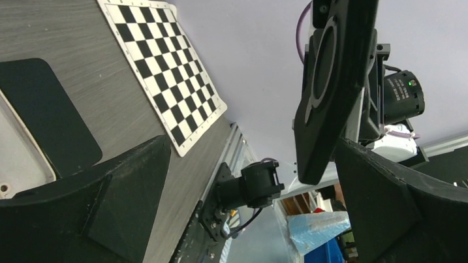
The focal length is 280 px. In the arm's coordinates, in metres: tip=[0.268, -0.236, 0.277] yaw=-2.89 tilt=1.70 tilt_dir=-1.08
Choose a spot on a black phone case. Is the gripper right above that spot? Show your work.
Black phone case: at (25, 77)
Spot straight below the gripper: left of the image
Offset right in the image ≈ -0.076 m, ignoring height (the point only appears right of the landing spot because of the viewpoint)
Offset up in the image ≈ 0.171 m
Image right, in the arm's axes = (cos(yaw), sin(yaw)) = (cos(-2.89), sin(-2.89)) = (-0.969, -0.249)
Image up, in the arm's axes = (-sin(yaw), cos(yaw)) = (0.249, -0.969)
Move = offset right · image right + offset up · image up = -0.076 · (-0.969, -0.249) + 0.171 · (0.249, -0.969) = (0.116, -0.147) m
New position = tip + move = (0.268, -0.236) + (0.116, -0.147) = (0.384, -0.383) m
Distance to move = √(0.116² + (-0.147)²) = 0.187 m
Lined up (within 0.02 m)? 0.187 ≥ 0.02, so no
